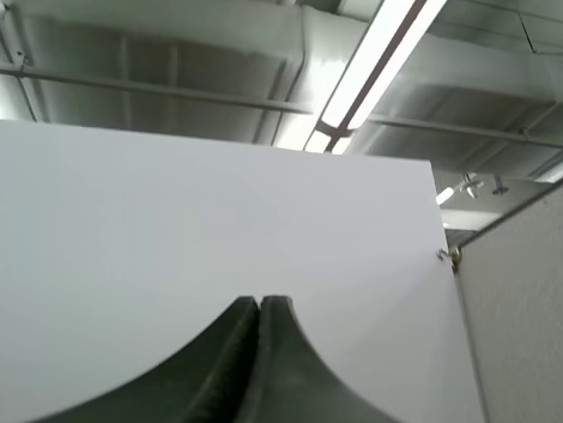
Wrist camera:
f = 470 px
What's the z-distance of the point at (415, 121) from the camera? 2626 millimeters.
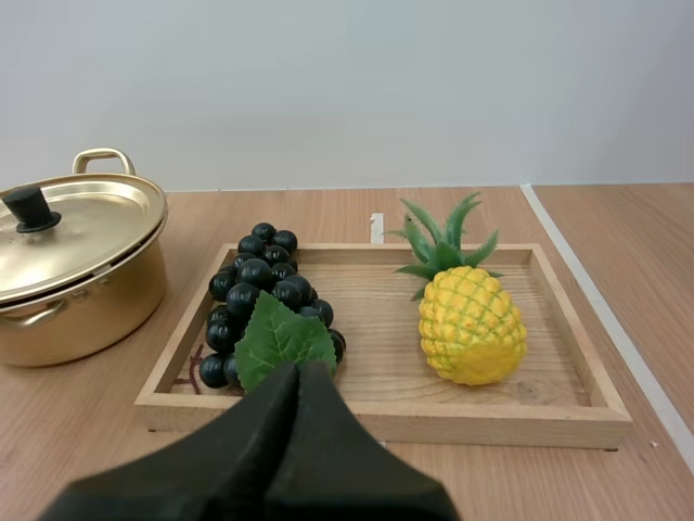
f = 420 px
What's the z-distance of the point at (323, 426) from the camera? 79 millimeters.
